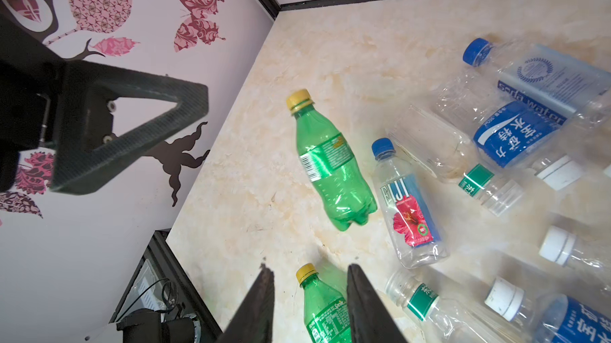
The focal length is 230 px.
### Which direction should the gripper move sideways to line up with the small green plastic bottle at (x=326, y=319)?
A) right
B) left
A

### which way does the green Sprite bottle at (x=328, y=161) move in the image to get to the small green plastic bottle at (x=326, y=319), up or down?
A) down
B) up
A

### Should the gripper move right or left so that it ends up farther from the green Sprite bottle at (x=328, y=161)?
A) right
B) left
B

